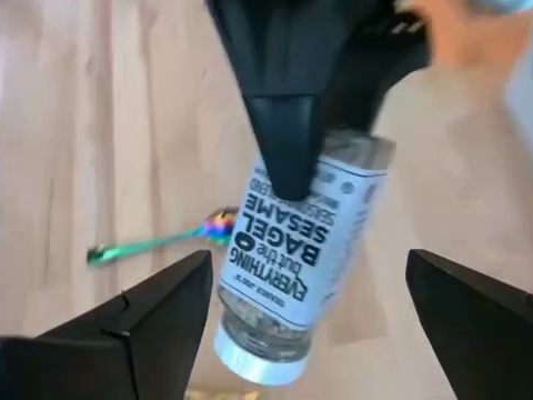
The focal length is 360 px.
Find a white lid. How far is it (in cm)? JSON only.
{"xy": [268, 372], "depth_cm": 14.1}
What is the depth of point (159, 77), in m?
0.412
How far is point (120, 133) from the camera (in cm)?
39.3
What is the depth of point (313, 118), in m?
0.110
